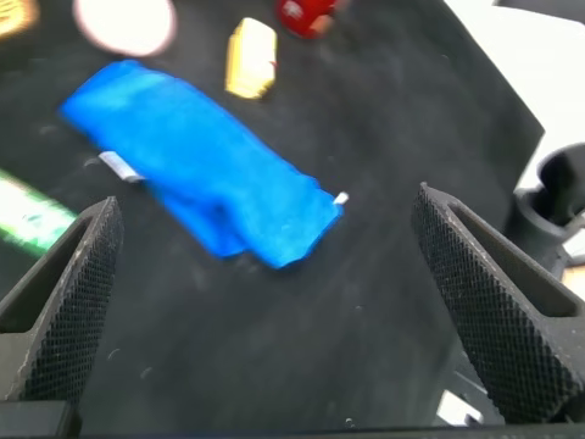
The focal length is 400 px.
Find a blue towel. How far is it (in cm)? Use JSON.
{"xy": [255, 207], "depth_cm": 27.1}
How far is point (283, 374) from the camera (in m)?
0.293
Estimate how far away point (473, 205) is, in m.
0.483
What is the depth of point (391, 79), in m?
0.497
